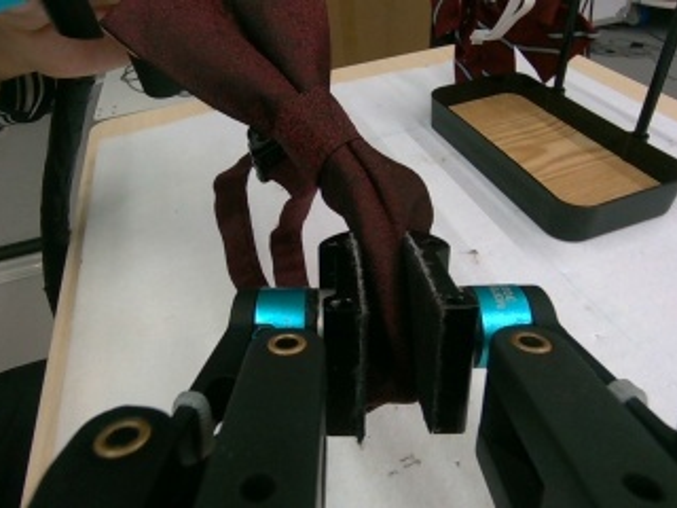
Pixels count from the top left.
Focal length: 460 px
Q: Seen from the camera, which is farther off, point 301,109 or point 508,379?
A: I'd go with point 301,109.
Q: how much further is point 115,176 than the cloth near 350,180 from the cam
A: It's 321 mm deeper.
Q: Let me know the depth of point 369,164.
A: It's roughly 96 mm from the lens.
Q: I'm wondering how far point 637,70 is from the cloth near 350,180.
A: Estimated: 2397 mm.
Q: Is it more than 220 mm from the camera to point 352,193?
A: no
Q: Kindly provide the distance between point 369,164 and point 508,379.
A: Looks like 52 mm.
Q: For this image, determine the depth of point 466,24.
A: Estimated at 414 mm.
